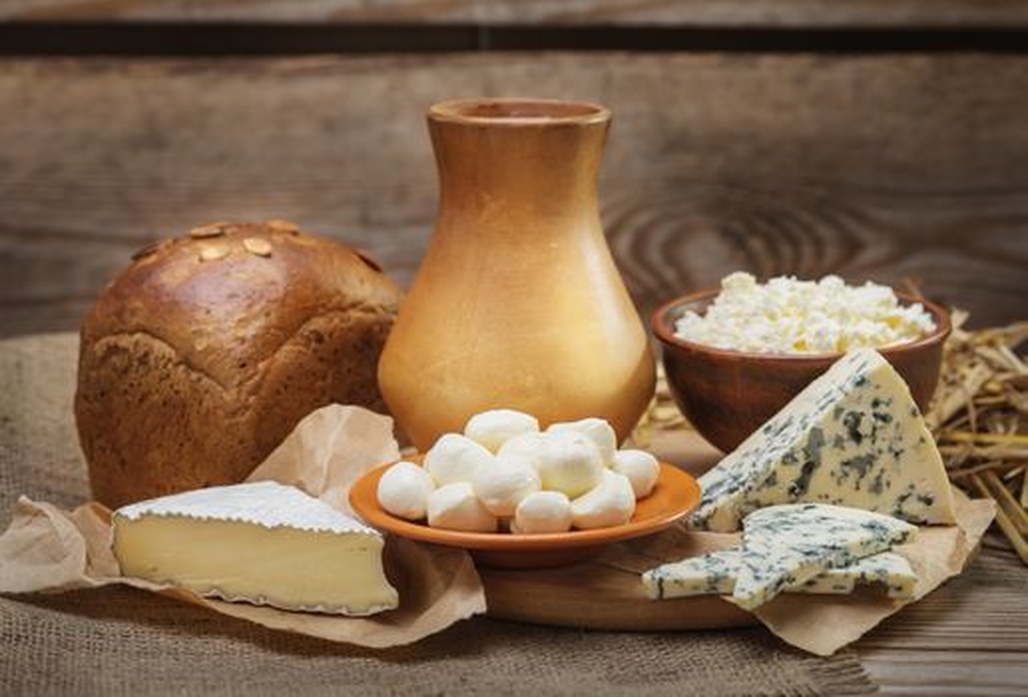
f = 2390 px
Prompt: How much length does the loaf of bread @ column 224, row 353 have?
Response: 18cm

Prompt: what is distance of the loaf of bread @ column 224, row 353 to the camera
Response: 127cm

